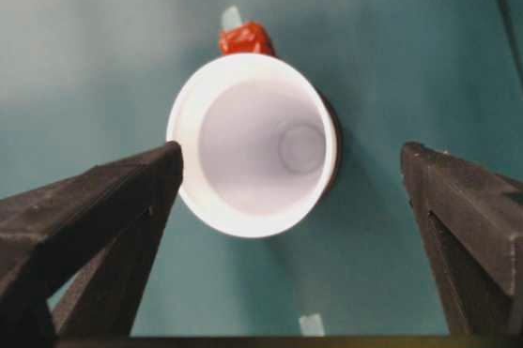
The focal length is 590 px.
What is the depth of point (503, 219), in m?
0.073
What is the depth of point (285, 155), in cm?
33.0
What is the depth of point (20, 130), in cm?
35.4
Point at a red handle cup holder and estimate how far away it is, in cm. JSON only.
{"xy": [331, 140], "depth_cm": 25.2}
